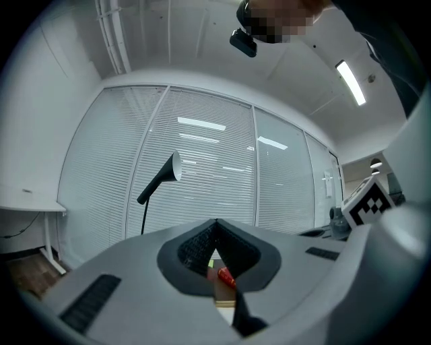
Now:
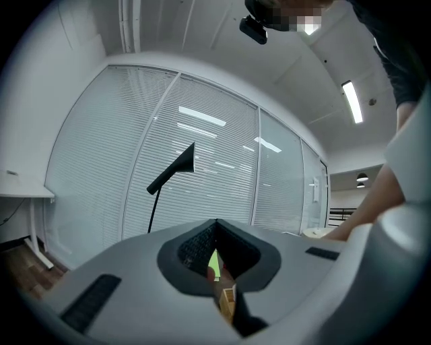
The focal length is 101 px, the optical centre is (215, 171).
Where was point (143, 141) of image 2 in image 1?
[141, 154]
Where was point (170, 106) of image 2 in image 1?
[163, 118]
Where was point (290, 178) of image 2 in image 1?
[297, 174]
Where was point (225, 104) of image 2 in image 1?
[217, 107]
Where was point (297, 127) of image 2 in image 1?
[299, 119]
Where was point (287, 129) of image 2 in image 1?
[287, 123]
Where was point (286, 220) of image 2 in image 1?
[297, 220]
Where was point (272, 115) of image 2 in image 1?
[269, 111]
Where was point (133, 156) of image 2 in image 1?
[133, 168]
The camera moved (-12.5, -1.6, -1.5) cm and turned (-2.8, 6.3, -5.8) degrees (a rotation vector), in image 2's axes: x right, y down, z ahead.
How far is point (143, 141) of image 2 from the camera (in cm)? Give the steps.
Same point in image 1: (141, 154)
Lens distortion: too large to triangulate
Estimated depth ≈ 66.7 cm
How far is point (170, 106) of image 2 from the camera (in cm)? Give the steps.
Same point in image 1: (163, 118)
Lens distortion: too large to triangulate
Estimated depth ≈ 77.8 cm
